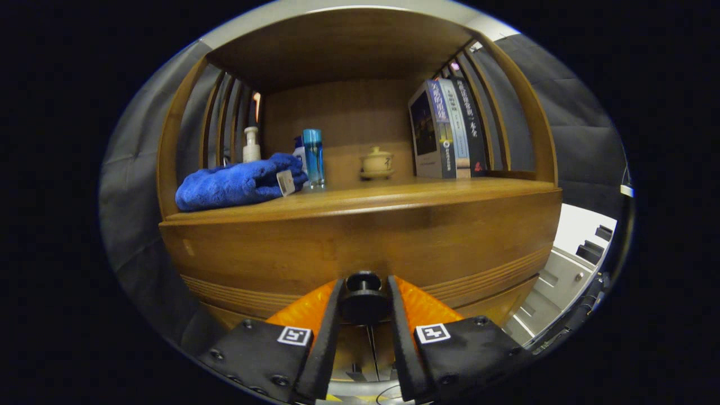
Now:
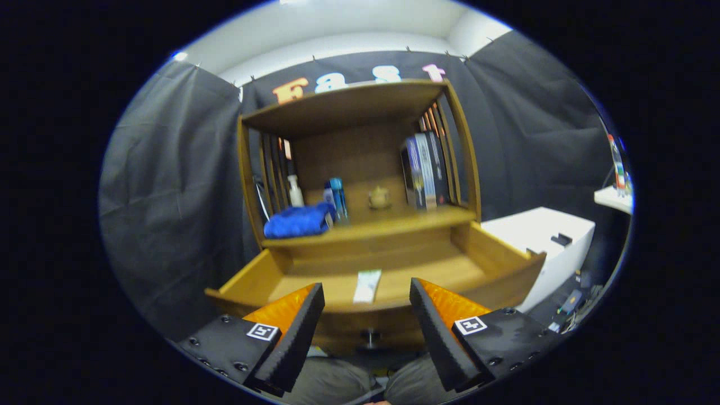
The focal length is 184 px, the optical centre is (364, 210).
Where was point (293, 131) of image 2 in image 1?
[266, 76]
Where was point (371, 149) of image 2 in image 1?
[368, 105]
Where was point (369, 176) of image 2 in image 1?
[362, 139]
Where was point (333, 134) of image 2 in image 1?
[319, 86]
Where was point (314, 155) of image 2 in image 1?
[291, 111]
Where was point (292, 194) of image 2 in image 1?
[246, 151]
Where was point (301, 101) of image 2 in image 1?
[286, 23]
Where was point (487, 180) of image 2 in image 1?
hidden
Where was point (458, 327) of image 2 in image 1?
on the gripper
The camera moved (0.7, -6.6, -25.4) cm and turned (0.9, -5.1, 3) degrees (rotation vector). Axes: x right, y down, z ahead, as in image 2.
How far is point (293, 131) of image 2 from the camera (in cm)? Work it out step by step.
Match in image 1: (266, 76)
Lens distortion: too large to triangulate
Depth by eye ≈ 59.5 cm
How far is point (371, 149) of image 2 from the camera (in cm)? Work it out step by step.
Match in image 1: (368, 105)
Lens distortion: too large to triangulate
Depth by eye ≈ 72.1 cm
